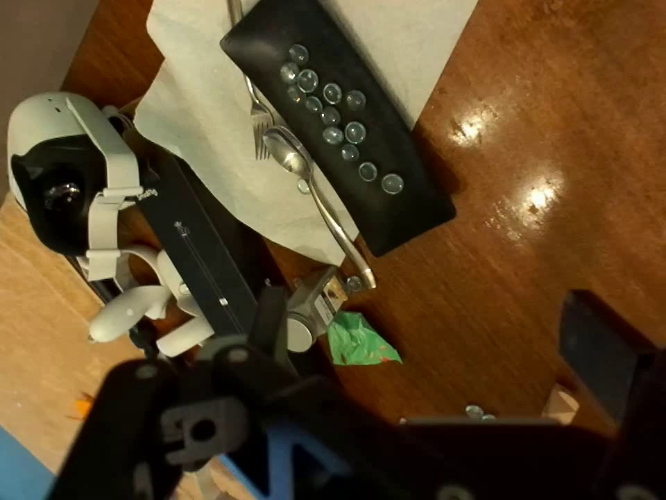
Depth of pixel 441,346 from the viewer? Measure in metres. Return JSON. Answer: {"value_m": 0.588}
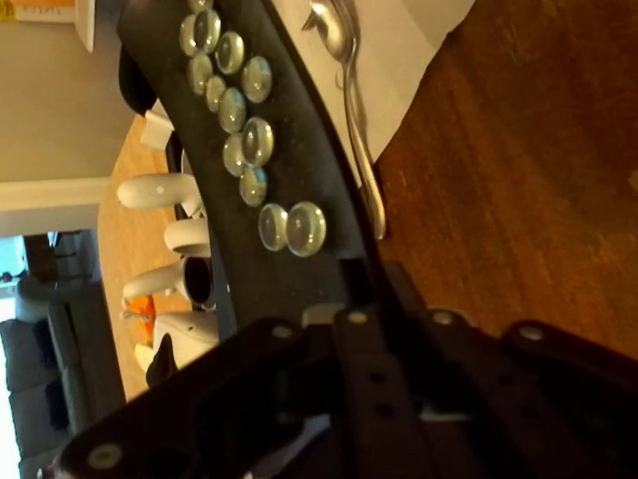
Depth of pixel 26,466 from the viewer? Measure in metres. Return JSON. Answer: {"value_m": 4.321}
